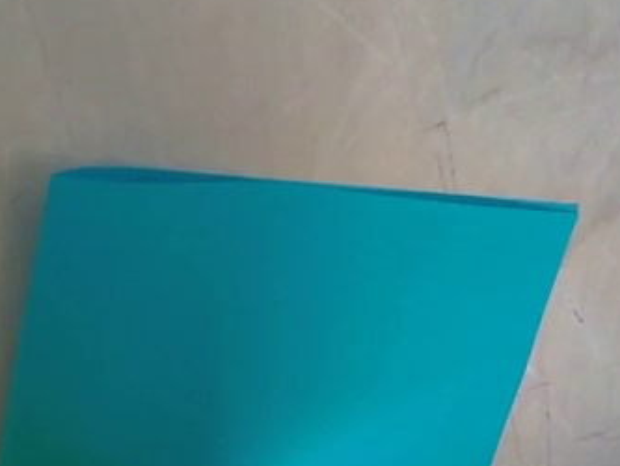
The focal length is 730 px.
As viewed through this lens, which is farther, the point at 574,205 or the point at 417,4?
the point at 574,205

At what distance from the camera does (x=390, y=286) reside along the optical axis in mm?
106

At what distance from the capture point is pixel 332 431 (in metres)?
0.107

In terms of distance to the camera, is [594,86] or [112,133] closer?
[112,133]

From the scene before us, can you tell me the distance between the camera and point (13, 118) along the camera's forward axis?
0.066 meters

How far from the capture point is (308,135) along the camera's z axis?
89 mm

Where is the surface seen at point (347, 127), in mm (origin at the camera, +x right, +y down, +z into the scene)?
(4, -13, 93)

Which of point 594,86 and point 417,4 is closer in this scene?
point 417,4

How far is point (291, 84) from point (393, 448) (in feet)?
0.205

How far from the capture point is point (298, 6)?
0.083 metres

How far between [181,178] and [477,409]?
0.076 metres

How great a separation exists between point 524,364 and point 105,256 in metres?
0.088

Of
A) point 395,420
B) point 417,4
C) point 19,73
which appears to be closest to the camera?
point 19,73

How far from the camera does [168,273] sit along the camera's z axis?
0.266ft

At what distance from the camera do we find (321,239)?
0.310ft

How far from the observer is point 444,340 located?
118 mm

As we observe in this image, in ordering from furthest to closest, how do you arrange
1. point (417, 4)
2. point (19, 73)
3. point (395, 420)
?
point (395, 420)
point (417, 4)
point (19, 73)

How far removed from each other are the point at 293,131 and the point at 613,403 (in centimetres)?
11.4

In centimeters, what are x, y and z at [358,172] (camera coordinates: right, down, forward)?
(0.6, -0.8, 9.7)

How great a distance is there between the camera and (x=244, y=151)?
84 millimetres

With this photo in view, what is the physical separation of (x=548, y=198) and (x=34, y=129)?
87mm

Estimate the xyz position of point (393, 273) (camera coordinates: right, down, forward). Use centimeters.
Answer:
(1.1, 0.6, 10.5)
